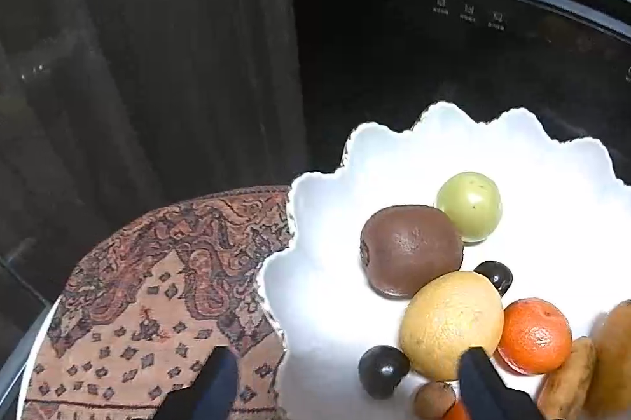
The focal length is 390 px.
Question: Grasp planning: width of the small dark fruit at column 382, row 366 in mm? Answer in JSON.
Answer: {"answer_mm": 25}

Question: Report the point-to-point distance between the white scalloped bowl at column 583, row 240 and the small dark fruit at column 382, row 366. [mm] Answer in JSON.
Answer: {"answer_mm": 180}

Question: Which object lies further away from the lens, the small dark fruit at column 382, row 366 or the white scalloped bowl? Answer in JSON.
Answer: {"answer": "white scalloped bowl"}

